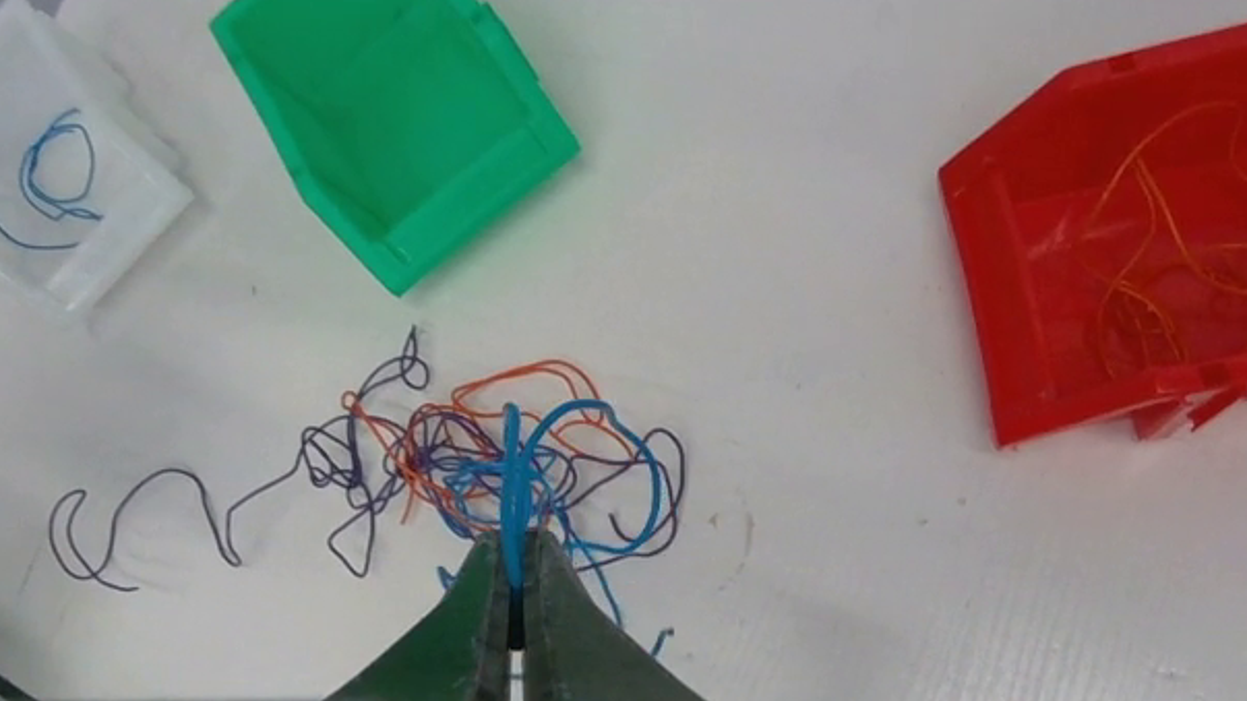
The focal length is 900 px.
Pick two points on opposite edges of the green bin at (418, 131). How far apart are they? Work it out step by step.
True size ≈ 12.1 cm
Edge pixels: (287, 169), (487, 9)
Size in pixels = √((487 - 287)² + (169 - 9)²) = 256 px
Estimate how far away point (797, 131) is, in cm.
42.4
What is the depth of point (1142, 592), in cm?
33.0
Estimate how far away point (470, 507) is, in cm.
44.4
